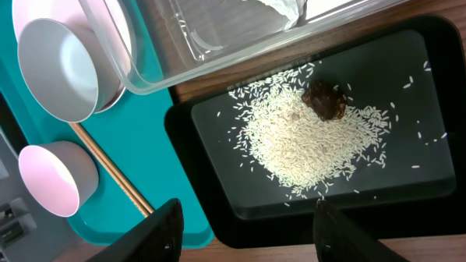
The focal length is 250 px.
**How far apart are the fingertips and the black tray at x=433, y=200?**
247 millimeters.

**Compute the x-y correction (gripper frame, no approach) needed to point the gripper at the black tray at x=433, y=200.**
Right 185 millimeters; down 105 millimeters.

